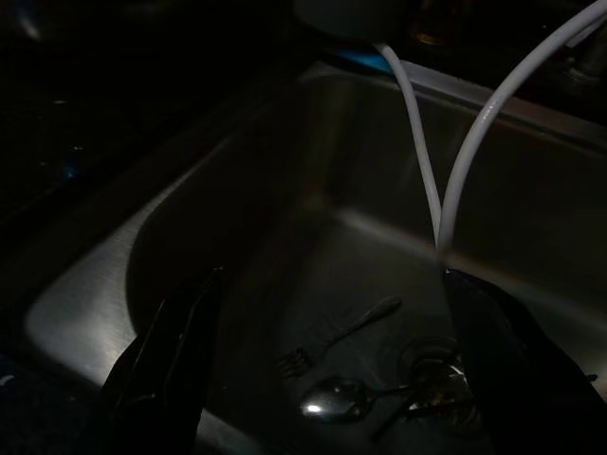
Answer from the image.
From the lens, the metal spoon located at (332, 399) is about 37cm away.
Measured in 3D, the distance from the spot at (494, 107) to the metal spoon located at (332, 399) is 29cm.
Straight-line distance, the spot at (562, 77) to the small metal fork located at (337, 336): 35cm.
From the lens, the spot at (362, 39) is about 36cm away.
